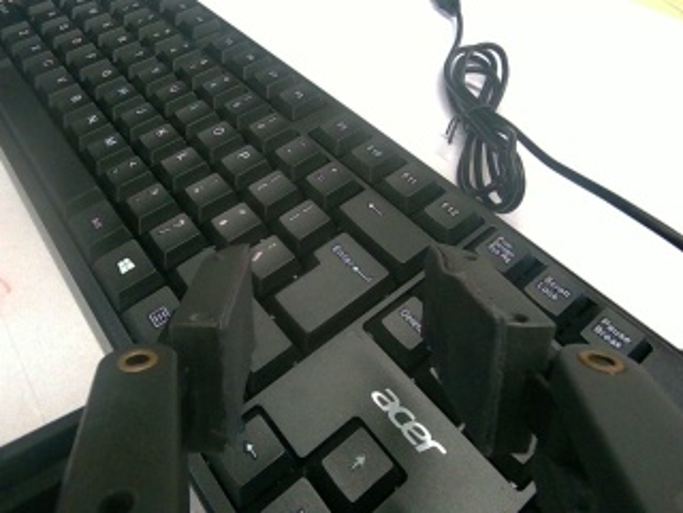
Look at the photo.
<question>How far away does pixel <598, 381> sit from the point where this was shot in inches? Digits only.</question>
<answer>2.5</answer>
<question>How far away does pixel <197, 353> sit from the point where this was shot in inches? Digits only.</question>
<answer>2.8</answer>
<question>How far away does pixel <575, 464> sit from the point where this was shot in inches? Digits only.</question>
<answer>2.5</answer>
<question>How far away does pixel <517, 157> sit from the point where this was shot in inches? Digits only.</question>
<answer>7.0</answer>
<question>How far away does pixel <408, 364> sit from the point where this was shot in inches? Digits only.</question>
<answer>5.3</answer>
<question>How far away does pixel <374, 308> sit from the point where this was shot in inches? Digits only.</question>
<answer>5.7</answer>
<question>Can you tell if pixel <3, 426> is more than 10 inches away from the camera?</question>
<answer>no</answer>
